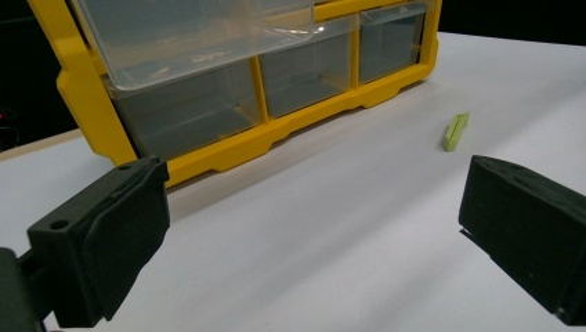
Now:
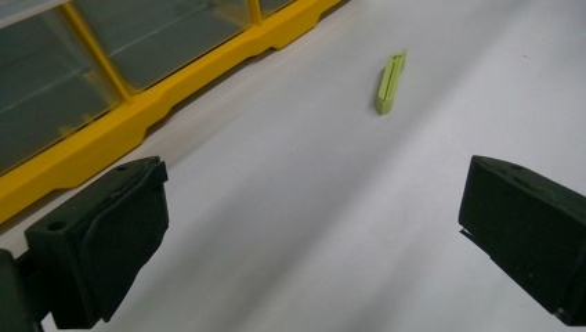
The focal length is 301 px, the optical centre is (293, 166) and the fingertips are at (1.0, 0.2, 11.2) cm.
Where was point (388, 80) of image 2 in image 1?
[453, 128]
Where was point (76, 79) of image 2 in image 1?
[229, 110]
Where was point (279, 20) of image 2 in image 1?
[370, 87]
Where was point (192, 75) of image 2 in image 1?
[308, 113]
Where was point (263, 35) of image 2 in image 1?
[358, 95]
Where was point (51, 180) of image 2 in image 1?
[209, 163]
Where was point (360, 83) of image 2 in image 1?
[430, 132]
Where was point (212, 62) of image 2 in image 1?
[321, 108]
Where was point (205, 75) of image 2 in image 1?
[315, 116]
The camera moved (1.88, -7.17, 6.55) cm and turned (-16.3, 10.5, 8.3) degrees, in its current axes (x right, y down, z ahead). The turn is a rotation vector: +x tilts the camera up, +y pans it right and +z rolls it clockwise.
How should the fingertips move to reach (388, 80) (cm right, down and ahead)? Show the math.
Same point in image 1: (453, 128)
Lens distortion: small
With the camera's turn undone = (453, 128) rotated by (16.3, -10.5, -8.3) degrees = (385, 22)
Shift in y = 22 − 80 = -58 px
Pixels from centre = 22 − 166 = -144 px
Depth = (focal length × move down − pixels from centre × move ahead) / shift = (301 × (-7.17) − (-144) × 6.55) / (-58) = (-2158.17 − (-943.2)) / (-58) = -1214.97 / (-58) = 20.9 cm
Right of the camera = (x − centre x) × depth / focal length = (388 − 293) × 20.9 / 301 = 6.6 cm
Down from the camera = (y − centre y) × depth / focal length = (80 − 166) × 20.9 / 301 = -6.0 cm
From the fingertips = (right, down, depth) − fingertips = (6.6, -6.0, 20.9) − (1.0, 0.2, 11.2) = (5.6, -6.2, 9.7) cm
Would the fingertips close on that exact spot? no
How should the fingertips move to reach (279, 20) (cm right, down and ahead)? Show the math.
Same point in image 1: (370, 87)
Lens distortion: small
With the camera's turn undone = (370, 87) rotated by (16.3, -10.5, -8.3) degrees = (299, -19)
Shift in y = -19 − 20 = -39 px
Pixels from centre = -19 − 166 = -185 px
Depth = (focal length × move down − pixels from centre × move ahead) / shift = (301 × (-7.17) − (-185) × 6.55) / (-39) = (-2158.17 − (-1211.75)) / (-39) = -946.42 / (-39) = 24.3 cm
Right of the camera = (x − centre x) × depth / focal length = (279 − 293) × 24.3 / 301 = -1.1 cm
Down from the camera = (y − centre y) × depth / focal length = (20 − 166) × 24.3 / 301 = -11.8 cm
From the fingertips = (right, down, depth) − fingertips = (-1.1, -11.8, 24.3) − (1.0, 0.2, 11.2) = (-2.1, -12.0, 13.1) cm
Would the fingertips close on that exact spot? no
